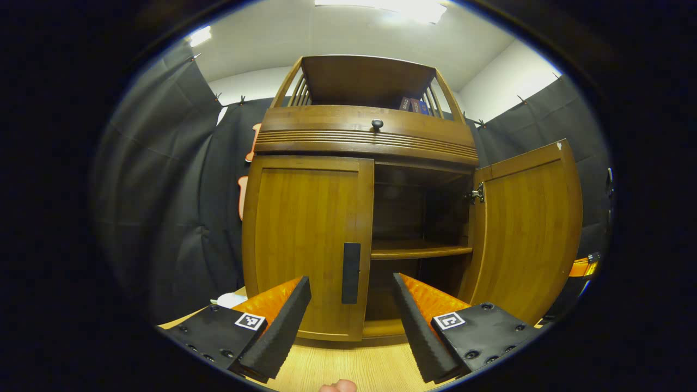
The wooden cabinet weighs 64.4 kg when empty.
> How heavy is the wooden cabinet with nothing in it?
64.4 kg
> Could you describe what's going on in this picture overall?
A wide, round fisheye view shows a brown wooden cabinet on a light wood-look floor, with one of its doors swung open to reveal shelf space. Two dark gripper fingers with orange parts reach in from the bottom of the view. Dark curtains hang around the area, below a pale ceiling with bright lights.
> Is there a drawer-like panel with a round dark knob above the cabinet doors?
Yes, there is.
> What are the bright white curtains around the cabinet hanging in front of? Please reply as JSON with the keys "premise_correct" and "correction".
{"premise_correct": false, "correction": "The curtains around the cabinet are dark, close to black, not bright white."}
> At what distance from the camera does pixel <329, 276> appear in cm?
32.0
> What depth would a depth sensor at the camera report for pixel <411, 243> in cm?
51.1
